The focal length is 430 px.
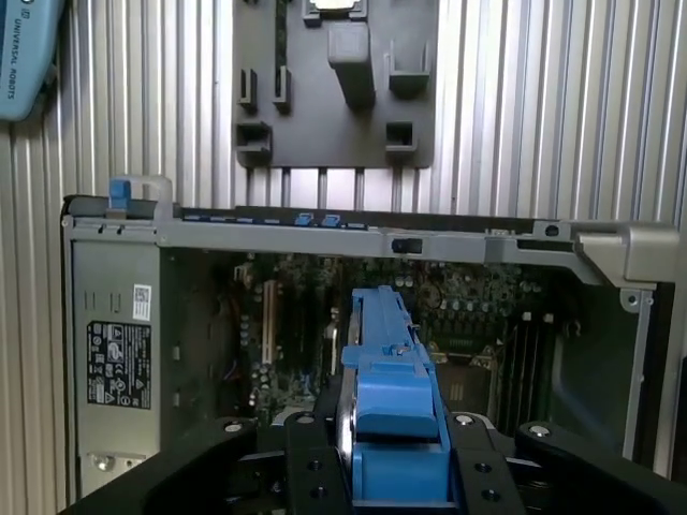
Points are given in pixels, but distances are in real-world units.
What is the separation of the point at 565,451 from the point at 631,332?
0.826ft

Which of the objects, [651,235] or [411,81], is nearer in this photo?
[651,235]

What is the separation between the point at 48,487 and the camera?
1.712ft

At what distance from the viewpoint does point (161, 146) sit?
458 mm

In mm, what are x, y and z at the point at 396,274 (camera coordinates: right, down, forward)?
(55, 11, 436)

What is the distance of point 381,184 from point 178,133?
22.5 centimetres

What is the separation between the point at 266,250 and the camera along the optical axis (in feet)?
0.941

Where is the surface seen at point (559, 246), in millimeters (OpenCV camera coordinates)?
(147, -12, 286)

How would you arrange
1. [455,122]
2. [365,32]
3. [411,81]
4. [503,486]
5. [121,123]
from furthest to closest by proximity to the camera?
[121,123] > [455,122] > [411,81] > [365,32] > [503,486]

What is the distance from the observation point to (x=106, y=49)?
45.8 cm

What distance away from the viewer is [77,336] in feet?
1.028

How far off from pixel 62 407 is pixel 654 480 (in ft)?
1.963

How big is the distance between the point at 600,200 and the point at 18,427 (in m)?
0.716

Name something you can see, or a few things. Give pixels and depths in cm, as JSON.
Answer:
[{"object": "blue bracket", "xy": [390, 386], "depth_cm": 10.9}]

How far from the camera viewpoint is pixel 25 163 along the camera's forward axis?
1.558ft

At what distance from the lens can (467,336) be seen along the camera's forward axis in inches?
17.20

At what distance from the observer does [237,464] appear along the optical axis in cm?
10.3
